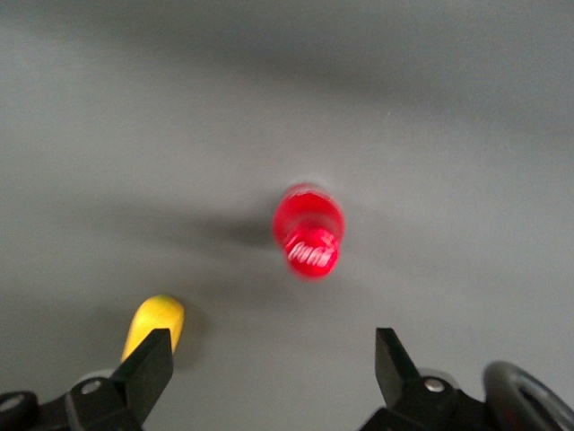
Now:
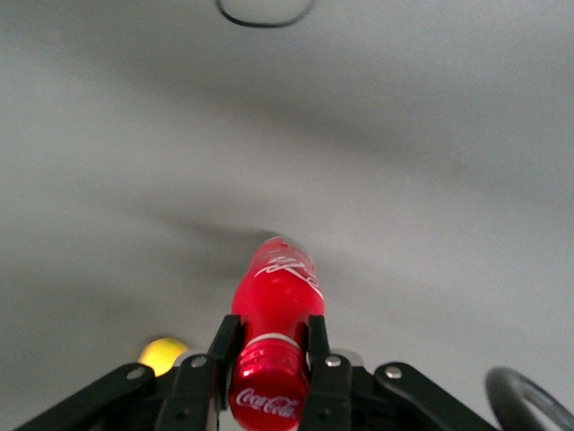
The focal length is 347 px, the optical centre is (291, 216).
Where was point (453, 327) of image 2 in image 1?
[446, 272]
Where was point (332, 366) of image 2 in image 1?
on the gripper
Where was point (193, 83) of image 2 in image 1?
[152, 32]
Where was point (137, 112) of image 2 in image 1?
[97, 67]
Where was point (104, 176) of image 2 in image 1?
[69, 136]
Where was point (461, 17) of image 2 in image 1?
out of view
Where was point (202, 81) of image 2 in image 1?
[160, 29]
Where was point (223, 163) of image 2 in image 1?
[189, 113]
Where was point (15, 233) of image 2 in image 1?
out of view
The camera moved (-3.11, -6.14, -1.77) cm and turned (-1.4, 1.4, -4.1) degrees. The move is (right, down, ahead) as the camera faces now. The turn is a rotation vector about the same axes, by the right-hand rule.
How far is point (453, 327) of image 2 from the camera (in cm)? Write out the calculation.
In image 1: (446, 272)
Lens distortion: small
Without the rotation = (446, 272) rotated by (1.4, -1.4, 4.1) degrees = (431, 273)
Shift in y = 273 - 327 = -54 px
Pixels from centre = 273 - 216 = 57 px
Depth = (focal length * move down - pixels from centre * move ahead) / shift = (347 * (-6.14) - 57 * (-1.77)) / (-54) = (-2130.58 - (-100.89)) / (-54) = -2029.69 / (-54) = 37.6 cm
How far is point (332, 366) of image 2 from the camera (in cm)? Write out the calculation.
In image 1: it moves with the camera, so can't triangulate
Estimated depth ~ 10.6 cm
